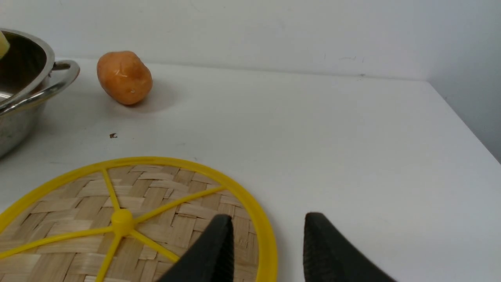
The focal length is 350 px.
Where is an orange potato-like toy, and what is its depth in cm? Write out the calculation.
Location: (124, 78)
Edges: (104, 54), (143, 99)
Size in the image = √((143 − 104)² + (99 − 54)²) = 60 px
Actual size ≈ 7.0 cm
Depth = focal length × actual size ÷ size in the image = 350 × 7.0 ÷ 60 = 40.8 cm
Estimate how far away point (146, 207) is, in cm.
27.5
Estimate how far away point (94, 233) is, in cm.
25.1
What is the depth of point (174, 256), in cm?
24.3
